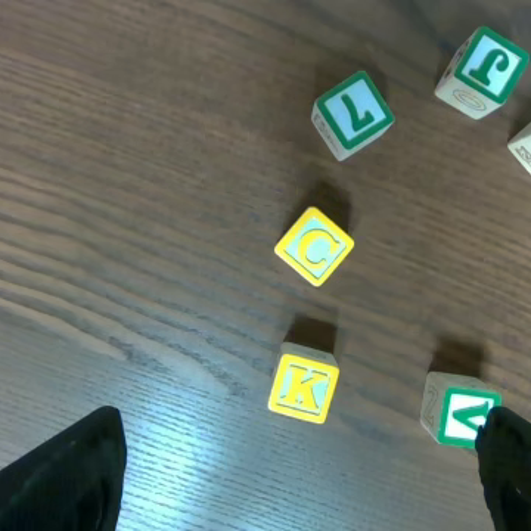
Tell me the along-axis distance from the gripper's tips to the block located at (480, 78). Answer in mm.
approximately 186 mm
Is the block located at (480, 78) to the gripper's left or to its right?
right
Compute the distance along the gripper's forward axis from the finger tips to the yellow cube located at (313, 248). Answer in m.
approximately 0.147 m
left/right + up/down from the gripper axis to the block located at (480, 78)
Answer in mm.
right: 91 mm, then up: 51 mm
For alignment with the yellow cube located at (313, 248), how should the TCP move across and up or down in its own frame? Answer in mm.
right: 7 mm, then down: 25 mm
